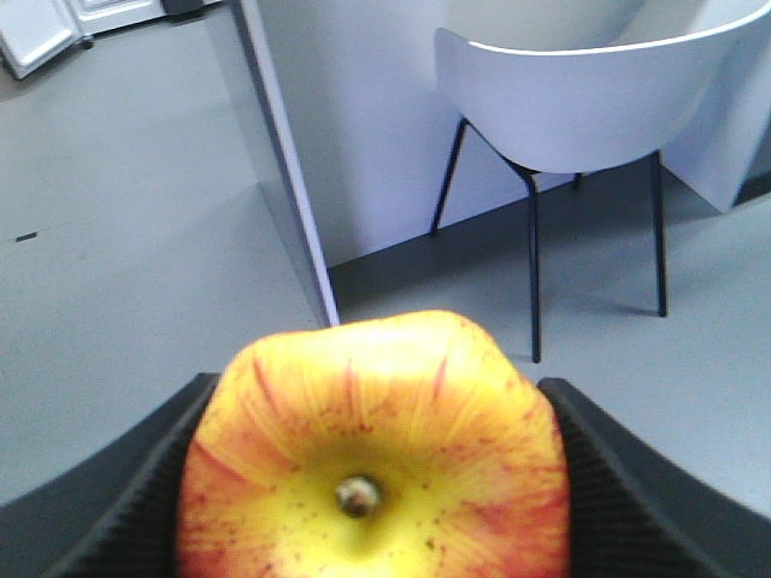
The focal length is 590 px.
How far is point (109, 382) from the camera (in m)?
1.481
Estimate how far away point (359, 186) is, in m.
1.487
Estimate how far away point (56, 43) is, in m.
2.555
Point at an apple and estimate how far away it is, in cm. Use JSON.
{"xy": [381, 448], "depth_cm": 9.3}
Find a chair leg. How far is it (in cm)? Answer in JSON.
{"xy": [437, 216], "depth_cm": 166.0}
